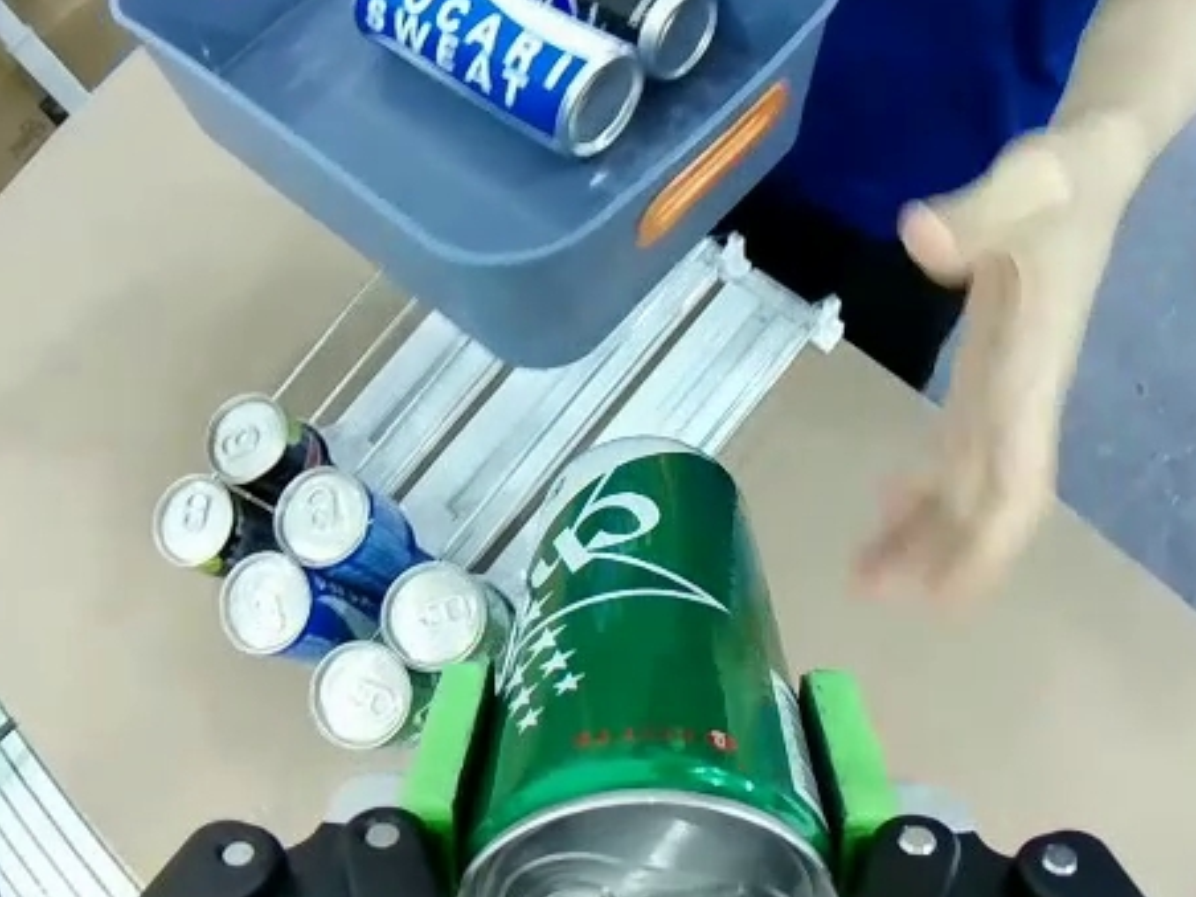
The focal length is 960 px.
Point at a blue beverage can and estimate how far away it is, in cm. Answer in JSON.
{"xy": [342, 530], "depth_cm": 46.4}
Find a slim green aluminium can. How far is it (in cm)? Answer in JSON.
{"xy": [646, 882], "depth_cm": 10.4}
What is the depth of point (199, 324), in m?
0.670
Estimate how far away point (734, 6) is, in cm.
38.0
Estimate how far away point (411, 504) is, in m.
0.605
